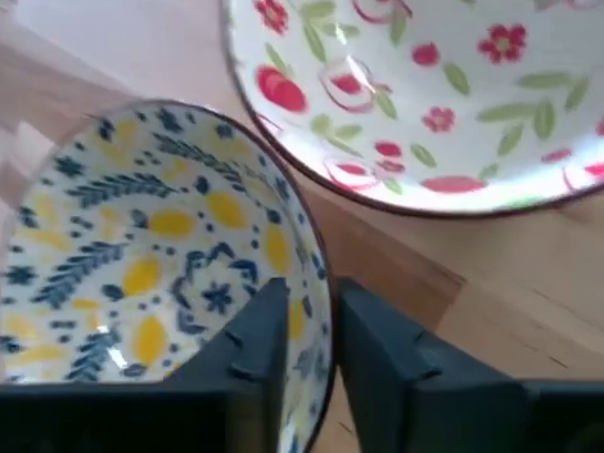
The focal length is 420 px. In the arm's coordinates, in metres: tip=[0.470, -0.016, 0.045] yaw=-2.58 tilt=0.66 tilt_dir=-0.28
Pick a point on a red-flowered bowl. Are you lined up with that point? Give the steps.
Red-flowered bowl: pixel (459, 93)
Going straight down, the gripper lands at: (363, 286)
Error right in the picture: about 0.035 m
Error up in the picture: about 0.064 m
Picture right, in the arm's axes = (cos(yaw), sin(yaw)) = (cos(-2.58), sin(-2.58)) = (-0.846, -0.533)
Picture up, in the arm's axes = (-sin(yaw), cos(yaw)) = (0.533, -0.846)
Move = error right * picture right + error up * picture up = 0.035 * (-0.846, -0.533) + 0.064 * (0.533, -0.846) = (0.005, -0.073) m
Target = tip + move = (0.470, -0.016) + (0.005, -0.073) = (0.475, -0.089) m
Length of the move = sqrt(0.005^2 + (-0.073)^2) = 0.073 m
Lined up (within 0.02 m)? 0.073 >= 0.02, so no
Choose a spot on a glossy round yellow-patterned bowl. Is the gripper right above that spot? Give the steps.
Glossy round yellow-patterned bowl: pixel (157, 265)
Going straight down, the gripper lands at: (363, 286)
Error right in the picture: about -0.077 m
Error up in the picture: about 0.008 m
Picture right, in the arm's axes = (cos(yaw), sin(yaw)) = (cos(-2.58), sin(-2.58)) = (-0.846, -0.533)
Picture up, in the arm's axes = (-sin(yaw), cos(yaw)) = (0.533, -0.846)
Move = error right * picture right + error up * picture up = -0.077 * (-0.846, -0.533) + 0.008 * (0.533, -0.846) = (0.069, 0.034) m
Target = tip + move = (0.470, -0.016) + (0.069, 0.034) = (0.539, 0.018) m
Length of the move = sqrt(0.069^2 + 0.034^2) = 0.077 m
Lined up (within 0.02 m)? 0.077 >= 0.02, so no
